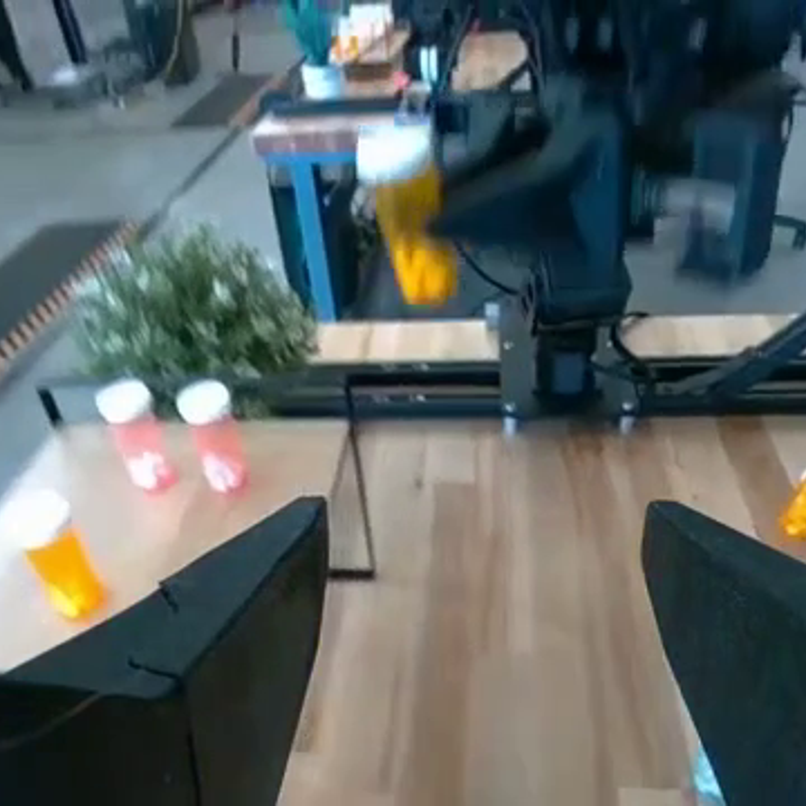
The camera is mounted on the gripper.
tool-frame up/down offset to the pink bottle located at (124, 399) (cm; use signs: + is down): 7.4
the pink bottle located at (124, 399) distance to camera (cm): 39.2
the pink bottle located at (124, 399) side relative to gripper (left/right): left
